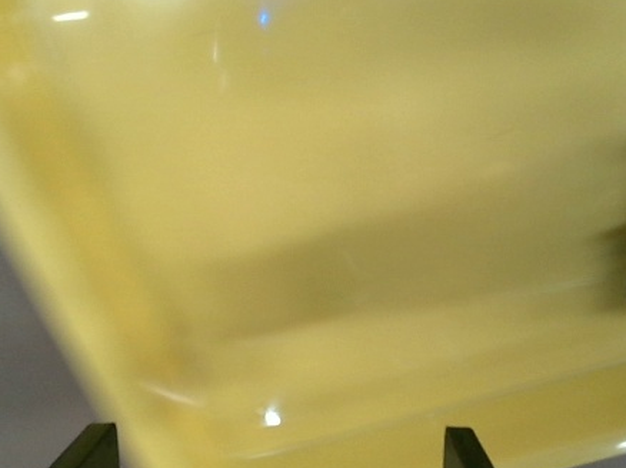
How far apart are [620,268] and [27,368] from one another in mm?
256

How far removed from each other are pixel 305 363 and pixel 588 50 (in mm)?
166

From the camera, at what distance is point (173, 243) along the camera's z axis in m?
0.216

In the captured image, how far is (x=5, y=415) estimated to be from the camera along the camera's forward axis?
24.3 centimetres

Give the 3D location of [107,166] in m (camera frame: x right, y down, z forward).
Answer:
(-0.075, -0.025, 0.202)

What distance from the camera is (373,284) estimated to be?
0.748ft

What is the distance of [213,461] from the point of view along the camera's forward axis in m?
0.253

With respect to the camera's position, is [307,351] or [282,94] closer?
[282,94]

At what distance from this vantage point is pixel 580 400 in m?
0.245

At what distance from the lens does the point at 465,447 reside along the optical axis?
0.433ft

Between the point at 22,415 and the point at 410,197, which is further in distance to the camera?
the point at 22,415

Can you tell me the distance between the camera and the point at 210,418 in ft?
0.824

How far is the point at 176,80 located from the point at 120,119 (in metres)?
0.025

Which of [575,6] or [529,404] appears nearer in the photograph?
[575,6]

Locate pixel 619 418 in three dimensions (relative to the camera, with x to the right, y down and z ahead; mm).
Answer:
(133, 80, 234)

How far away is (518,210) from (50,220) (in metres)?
0.174

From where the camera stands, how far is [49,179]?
193mm
